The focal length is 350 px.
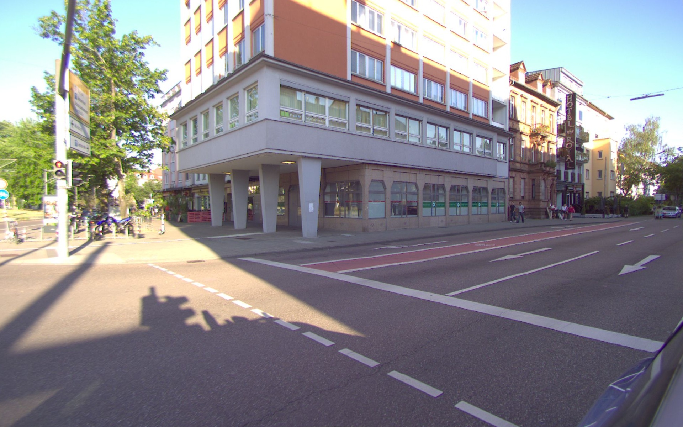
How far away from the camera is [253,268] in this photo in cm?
942

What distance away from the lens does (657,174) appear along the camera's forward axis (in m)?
49.0

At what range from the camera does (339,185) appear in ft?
74.7

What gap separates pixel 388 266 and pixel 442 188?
18952mm

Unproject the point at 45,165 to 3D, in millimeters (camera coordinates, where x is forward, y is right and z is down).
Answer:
(57655, -47596, -6878)

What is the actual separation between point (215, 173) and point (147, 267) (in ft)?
62.0

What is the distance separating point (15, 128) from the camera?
182ft

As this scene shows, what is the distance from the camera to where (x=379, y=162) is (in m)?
21.7

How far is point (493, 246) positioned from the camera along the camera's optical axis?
14.1m

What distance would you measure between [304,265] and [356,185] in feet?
43.1

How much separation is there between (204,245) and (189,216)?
22.1 m

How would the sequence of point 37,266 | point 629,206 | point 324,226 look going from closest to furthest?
1. point 37,266
2. point 324,226
3. point 629,206

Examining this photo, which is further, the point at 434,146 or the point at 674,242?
the point at 434,146

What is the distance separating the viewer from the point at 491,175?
31.0 m

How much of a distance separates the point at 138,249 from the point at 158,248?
2.20 feet

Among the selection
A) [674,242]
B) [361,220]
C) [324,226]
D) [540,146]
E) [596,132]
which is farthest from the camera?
[596,132]

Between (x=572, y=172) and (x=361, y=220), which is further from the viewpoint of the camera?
(x=572, y=172)

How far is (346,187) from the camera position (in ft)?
73.3

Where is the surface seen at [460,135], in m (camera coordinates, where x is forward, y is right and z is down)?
(27.83, 9.78, -5.59)

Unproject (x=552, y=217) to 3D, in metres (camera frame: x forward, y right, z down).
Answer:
(35.30, 21.52, 0.81)

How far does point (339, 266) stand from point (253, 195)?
2387cm

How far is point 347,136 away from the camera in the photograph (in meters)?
19.4

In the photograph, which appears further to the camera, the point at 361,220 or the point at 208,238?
the point at 361,220
